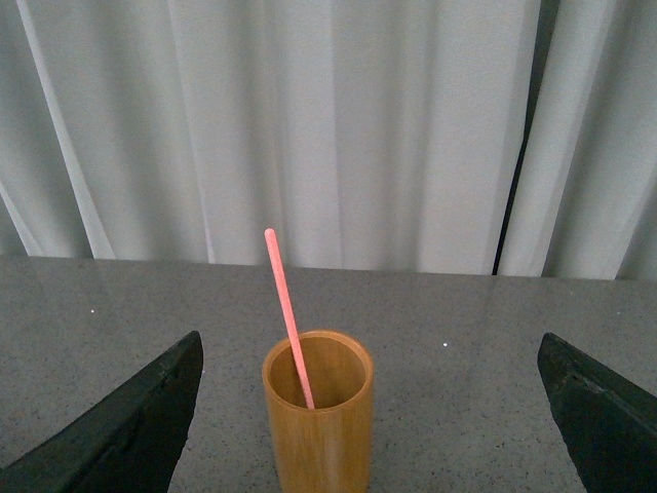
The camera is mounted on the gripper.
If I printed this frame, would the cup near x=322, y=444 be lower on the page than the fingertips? Yes.
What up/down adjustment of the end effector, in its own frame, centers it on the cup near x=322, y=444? 7.0 inches down.
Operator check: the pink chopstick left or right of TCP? Left.
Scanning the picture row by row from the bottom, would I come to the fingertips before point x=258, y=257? Yes.
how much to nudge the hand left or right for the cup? 0.5 inches to the left.
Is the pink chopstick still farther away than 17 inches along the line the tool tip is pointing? No.
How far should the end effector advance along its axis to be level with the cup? ~3.7 inches.
